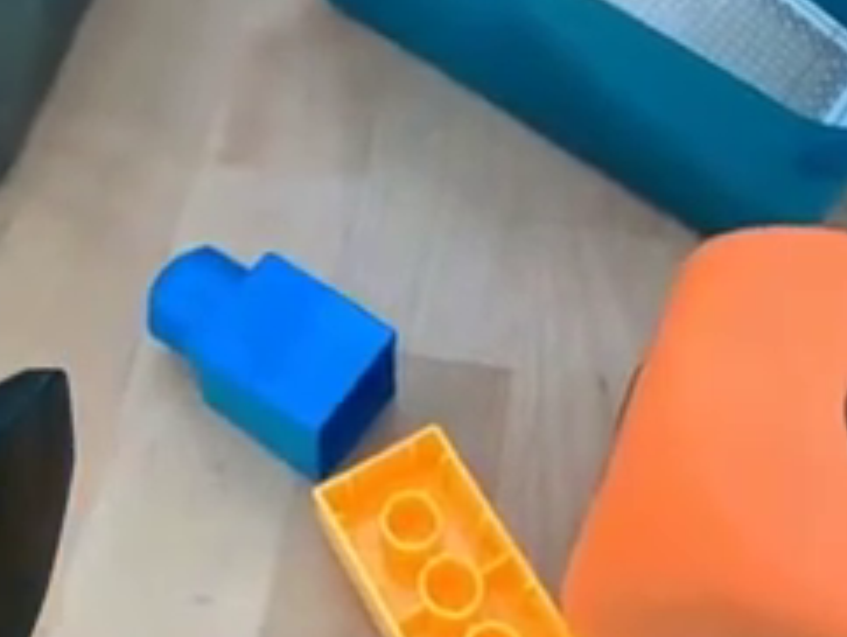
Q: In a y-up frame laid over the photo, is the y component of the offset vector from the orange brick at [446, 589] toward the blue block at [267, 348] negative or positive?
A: positive
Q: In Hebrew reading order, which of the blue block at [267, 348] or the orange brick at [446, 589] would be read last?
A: the blue block
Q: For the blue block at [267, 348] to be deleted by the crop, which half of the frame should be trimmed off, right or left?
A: left
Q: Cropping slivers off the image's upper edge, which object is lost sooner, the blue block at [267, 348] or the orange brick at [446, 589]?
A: the blue block
